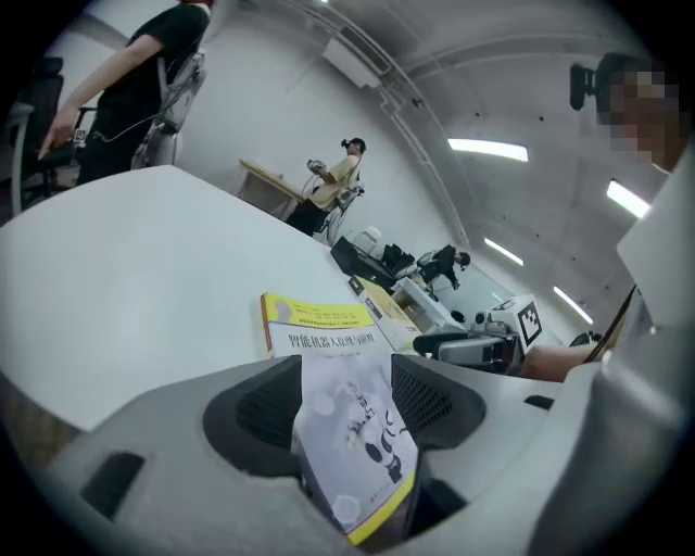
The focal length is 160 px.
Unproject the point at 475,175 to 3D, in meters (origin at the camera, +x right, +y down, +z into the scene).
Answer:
(3.081, -2.444, 3.001)

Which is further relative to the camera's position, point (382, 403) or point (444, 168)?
point (444, 168)

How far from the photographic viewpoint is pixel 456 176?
3.328 m

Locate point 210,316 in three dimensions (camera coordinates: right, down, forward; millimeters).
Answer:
(-143, 42, 139)

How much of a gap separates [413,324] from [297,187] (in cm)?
303.9

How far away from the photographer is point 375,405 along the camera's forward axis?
164 mm

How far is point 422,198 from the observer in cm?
377.7

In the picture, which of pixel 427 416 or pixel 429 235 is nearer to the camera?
pixel 427 416

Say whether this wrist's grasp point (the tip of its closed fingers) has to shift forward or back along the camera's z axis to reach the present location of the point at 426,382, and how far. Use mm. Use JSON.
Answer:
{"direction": "back", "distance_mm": 46}

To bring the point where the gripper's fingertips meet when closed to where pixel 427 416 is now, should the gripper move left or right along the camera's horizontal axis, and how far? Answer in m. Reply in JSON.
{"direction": "right", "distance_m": 0.029}

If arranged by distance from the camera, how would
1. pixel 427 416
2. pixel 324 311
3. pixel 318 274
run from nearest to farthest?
pixel 427 416 → pixel 324 311 → pixel 318 274

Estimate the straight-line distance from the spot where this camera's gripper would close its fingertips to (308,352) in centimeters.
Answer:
8.8

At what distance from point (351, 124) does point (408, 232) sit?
2937mm

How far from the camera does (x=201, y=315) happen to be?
132 millimetres

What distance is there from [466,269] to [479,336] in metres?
5.994

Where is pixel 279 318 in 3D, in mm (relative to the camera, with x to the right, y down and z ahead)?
(-81, 51, 184)

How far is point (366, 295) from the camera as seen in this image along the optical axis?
1.413ft

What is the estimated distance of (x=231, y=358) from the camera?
124mm

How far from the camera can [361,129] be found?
2.455 m

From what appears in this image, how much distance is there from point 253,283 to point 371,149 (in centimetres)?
361.2

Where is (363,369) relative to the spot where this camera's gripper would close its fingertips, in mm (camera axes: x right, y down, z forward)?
(13, 74, 94)

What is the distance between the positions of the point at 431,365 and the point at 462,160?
4.773 m

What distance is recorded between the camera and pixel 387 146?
2.786m

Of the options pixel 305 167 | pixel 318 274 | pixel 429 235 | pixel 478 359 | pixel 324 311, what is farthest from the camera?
pixel 429 235

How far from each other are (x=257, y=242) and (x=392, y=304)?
409 millimetres

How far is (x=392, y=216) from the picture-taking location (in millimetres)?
3771
